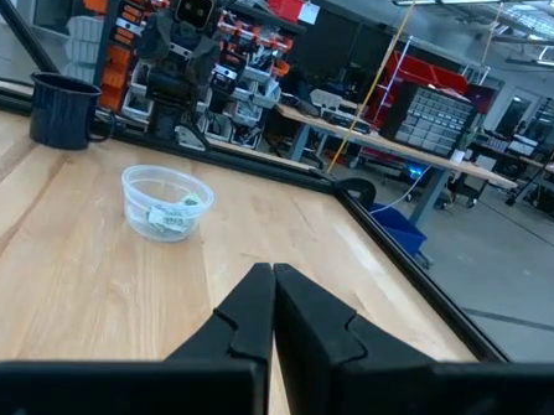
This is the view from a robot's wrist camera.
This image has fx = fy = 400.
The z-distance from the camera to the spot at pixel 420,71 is 14.7 feet.
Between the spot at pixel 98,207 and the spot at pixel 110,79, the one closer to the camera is the spot at pixel 98,207.
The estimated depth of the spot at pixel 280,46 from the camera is 7.4 feet.
